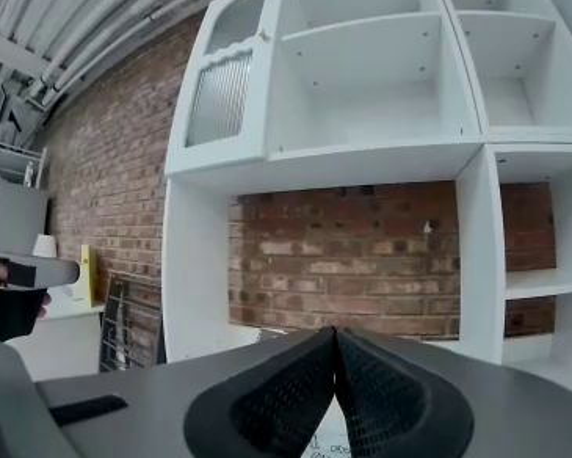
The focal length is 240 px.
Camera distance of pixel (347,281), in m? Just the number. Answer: 0.683
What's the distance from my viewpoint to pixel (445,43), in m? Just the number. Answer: 0.345
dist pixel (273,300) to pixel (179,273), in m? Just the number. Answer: 0.314
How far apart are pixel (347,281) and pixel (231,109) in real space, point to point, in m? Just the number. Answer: 0.559
